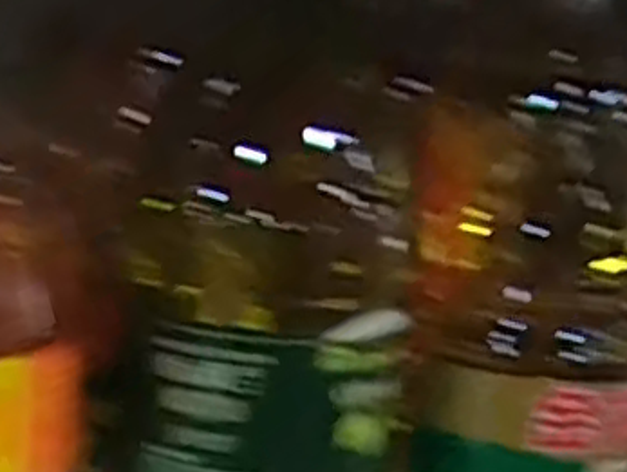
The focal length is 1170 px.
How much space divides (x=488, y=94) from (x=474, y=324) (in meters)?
0.083

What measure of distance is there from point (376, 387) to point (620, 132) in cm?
15.3

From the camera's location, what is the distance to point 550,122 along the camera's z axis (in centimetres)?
43.6

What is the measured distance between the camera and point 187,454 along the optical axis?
1.221 ft

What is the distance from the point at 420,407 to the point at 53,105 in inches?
8.03

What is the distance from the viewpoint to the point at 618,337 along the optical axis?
436 mm

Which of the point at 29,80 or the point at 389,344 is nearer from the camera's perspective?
the point at 389,344

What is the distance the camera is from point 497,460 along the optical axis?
1.339 ft

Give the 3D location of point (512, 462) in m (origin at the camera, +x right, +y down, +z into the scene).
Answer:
(0.070, 0.080, 0.409)

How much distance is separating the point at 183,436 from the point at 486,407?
4.45 inches

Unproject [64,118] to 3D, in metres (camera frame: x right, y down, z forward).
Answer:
(-0.105, -0.049, 0.495)

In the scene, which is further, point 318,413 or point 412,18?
point 412,18

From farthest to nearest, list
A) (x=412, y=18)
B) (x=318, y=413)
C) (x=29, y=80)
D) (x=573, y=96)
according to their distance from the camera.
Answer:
(x=29, y=80) > (x=412, y=18) > (x=573, y=96) > (x=318, y=413)

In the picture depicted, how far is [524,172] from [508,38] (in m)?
0.053

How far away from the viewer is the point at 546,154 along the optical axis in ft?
1.458

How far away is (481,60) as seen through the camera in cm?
43.6

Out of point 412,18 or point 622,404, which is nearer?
point 622,404

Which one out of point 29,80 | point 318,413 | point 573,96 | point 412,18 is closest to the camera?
point 318,413

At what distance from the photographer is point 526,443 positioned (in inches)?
16.30

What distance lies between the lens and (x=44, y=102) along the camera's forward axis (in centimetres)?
50.6

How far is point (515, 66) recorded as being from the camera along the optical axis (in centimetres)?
42.0

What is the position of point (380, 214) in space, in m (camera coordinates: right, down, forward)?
(0.022, -0.007, 0.389)

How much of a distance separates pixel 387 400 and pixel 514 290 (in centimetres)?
7.5
